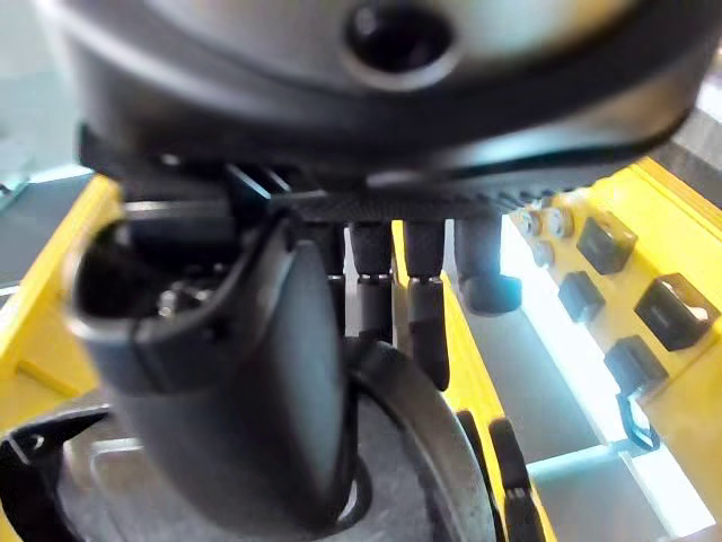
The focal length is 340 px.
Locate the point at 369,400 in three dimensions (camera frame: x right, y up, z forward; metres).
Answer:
(0.000, -0.031, 0.086)

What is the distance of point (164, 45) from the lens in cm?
4.0

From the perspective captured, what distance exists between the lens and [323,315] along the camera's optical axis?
68 mm

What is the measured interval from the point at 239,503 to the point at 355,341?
0.04 m

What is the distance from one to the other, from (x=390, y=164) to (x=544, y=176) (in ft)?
0.09

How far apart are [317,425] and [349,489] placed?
2.9 cm

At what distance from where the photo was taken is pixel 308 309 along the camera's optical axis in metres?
0.06

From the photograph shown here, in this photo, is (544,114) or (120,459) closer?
(544,114)

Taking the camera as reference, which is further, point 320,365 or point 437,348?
point 437,348

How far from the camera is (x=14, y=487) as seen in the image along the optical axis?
0.335 feet

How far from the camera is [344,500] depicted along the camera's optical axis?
0.08m

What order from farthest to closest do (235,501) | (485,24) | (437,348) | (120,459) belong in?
(437,348) → (120,459) → (235,501) → (485,24)

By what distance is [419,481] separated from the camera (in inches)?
3.43

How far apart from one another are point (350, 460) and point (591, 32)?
0.09m

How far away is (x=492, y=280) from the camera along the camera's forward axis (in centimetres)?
12.5

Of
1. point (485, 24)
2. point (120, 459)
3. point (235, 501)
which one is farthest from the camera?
point (120, 459)

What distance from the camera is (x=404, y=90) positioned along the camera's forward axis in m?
0.04

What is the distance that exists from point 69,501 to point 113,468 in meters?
0.03

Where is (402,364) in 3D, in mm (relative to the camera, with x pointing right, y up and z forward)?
(10, -25, 97)

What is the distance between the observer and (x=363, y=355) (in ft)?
0.30

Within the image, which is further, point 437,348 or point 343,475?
point 437,348

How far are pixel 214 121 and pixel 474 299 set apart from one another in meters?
0.11

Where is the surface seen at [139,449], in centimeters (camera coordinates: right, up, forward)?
(-5.9, -4.5, 8.8)
